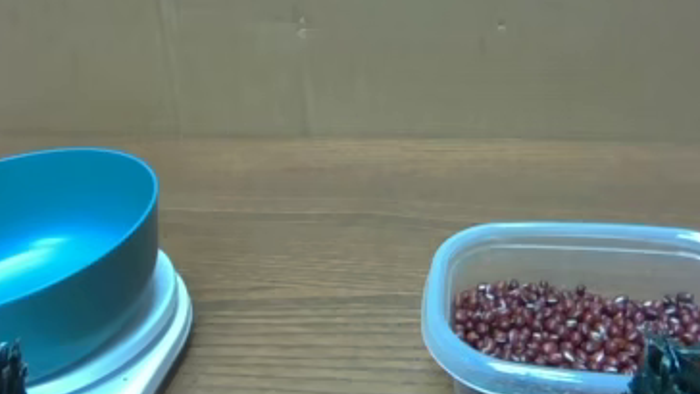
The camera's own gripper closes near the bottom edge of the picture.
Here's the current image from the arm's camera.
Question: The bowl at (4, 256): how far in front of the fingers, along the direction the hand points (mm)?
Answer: 258 millimeters

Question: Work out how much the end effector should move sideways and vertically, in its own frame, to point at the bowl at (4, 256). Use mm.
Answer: left by 210 millimeters, then down by 154 millimeters

